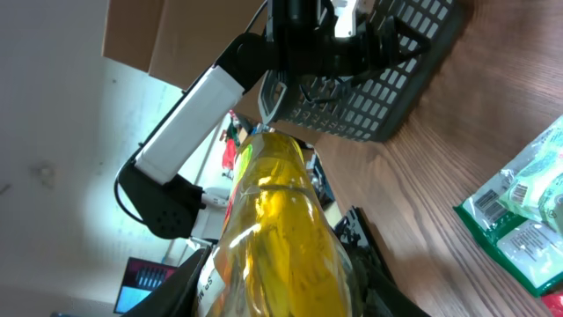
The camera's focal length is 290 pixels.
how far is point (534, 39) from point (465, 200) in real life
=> 10.2 in.
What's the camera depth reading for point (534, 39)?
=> 16.5 in.
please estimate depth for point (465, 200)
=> 16.4 in.
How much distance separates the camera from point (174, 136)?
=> 15.3 in.
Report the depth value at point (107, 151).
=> 109.6 in.
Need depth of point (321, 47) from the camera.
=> 15.7 in.
